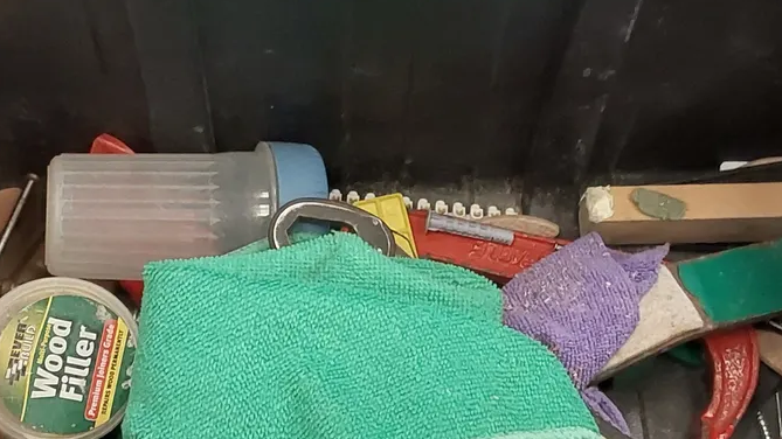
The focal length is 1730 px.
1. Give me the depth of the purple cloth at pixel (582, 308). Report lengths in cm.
I'd estimate 102.3 cm.
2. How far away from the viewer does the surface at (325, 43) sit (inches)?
It's roughly 40.0 in from the lens.
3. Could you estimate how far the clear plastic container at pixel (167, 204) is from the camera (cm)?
I'd say 107.1 cm.
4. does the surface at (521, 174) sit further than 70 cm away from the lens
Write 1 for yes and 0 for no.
1
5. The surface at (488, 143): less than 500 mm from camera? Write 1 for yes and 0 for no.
0
